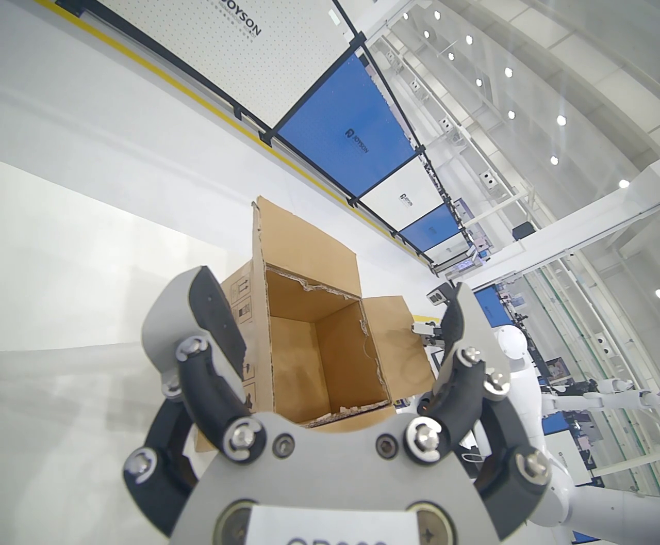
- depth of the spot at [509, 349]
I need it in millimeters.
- Maybe 512 millimeters.
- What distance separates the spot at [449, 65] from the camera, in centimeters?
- I'd estimate 547.7 centimeters.
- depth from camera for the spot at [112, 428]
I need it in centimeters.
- Approximately 27.4 centimeters.
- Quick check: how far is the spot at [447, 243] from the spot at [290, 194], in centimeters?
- They're about 387.1 centimeters apart.
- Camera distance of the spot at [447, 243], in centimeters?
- Roughly 502.7 centimeters.
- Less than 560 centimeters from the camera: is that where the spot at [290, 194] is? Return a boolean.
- true
